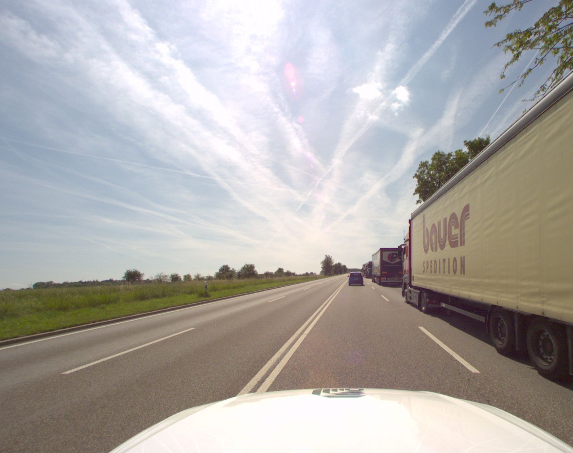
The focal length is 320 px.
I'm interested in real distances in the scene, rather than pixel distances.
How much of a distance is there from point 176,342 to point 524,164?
7619 mm

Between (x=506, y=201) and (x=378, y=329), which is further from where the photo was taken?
(x=378, y=329)

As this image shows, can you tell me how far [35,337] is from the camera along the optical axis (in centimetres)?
856

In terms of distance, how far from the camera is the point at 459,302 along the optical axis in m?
8.44

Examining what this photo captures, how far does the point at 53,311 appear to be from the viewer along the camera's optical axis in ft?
37.6

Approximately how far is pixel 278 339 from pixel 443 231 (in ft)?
17.7

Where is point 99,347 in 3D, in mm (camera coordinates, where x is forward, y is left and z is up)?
(7320, 4003, -2648)

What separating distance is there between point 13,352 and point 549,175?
1020 cm

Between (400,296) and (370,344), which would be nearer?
(370,344)

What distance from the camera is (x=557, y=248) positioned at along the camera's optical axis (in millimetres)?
3636

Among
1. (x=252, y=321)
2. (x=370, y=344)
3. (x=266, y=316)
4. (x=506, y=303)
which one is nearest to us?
(x=506, y=303)

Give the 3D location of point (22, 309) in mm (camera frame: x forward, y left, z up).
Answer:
(11218, 8245, -2686)

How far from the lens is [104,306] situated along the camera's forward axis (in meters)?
13.6

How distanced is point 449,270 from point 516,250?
3.42 m

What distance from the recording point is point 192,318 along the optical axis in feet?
37.1

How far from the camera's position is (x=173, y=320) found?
1119 centimetres

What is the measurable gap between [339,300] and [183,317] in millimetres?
7892

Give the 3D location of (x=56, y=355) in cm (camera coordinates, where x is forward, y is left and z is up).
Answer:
(668, 441, -253)

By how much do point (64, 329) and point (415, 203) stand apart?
915 inches

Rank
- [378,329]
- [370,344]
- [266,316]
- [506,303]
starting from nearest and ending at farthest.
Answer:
1. [506,303]
2. [370,344]
3. [378,329]
4. [266,316]

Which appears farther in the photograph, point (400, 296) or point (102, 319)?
point (400, 296)

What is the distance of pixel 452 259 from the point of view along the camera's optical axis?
305 inches

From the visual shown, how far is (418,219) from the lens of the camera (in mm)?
11842
